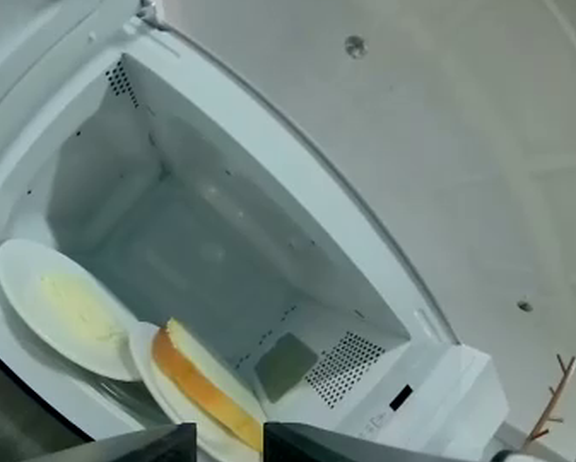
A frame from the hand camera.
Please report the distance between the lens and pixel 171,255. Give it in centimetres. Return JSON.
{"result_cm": 36.4}
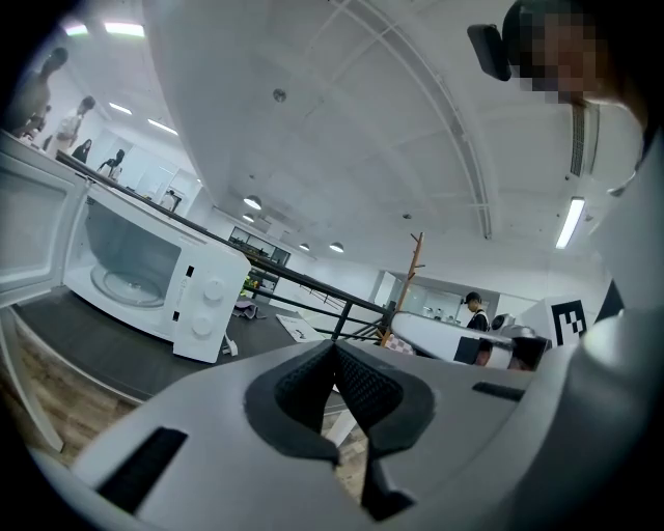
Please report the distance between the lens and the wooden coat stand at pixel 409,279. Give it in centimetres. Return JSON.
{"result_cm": 112.1}
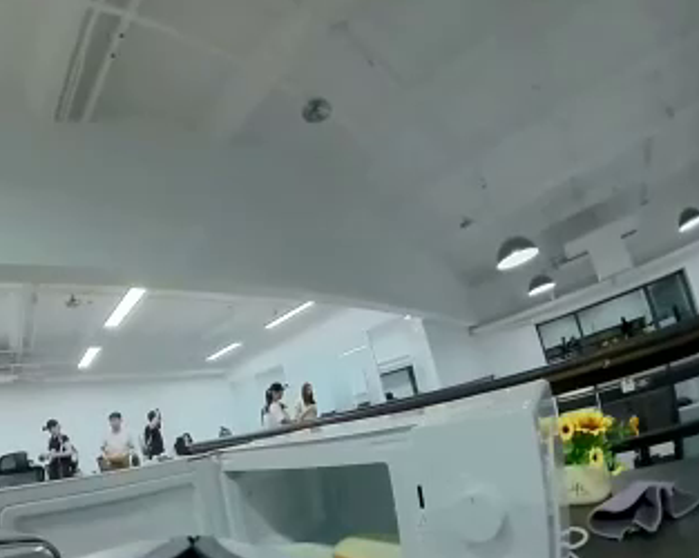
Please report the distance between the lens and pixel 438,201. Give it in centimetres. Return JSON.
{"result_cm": 445.0}
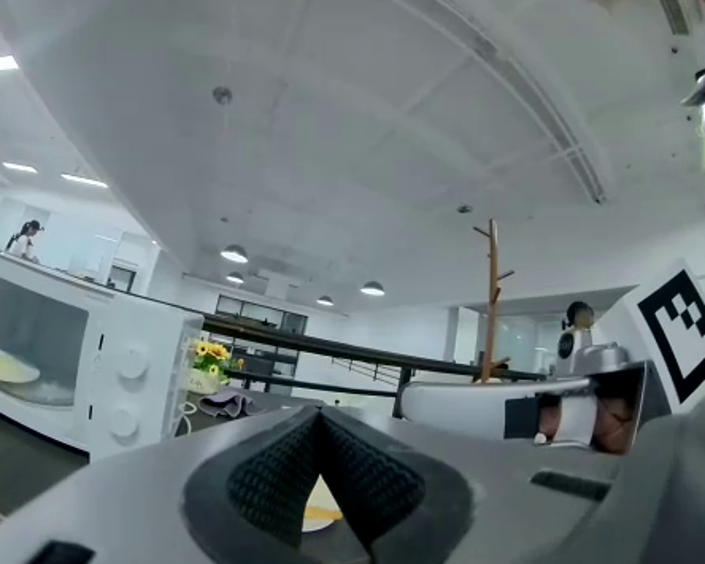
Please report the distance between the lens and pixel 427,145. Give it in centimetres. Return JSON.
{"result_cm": 283.4}
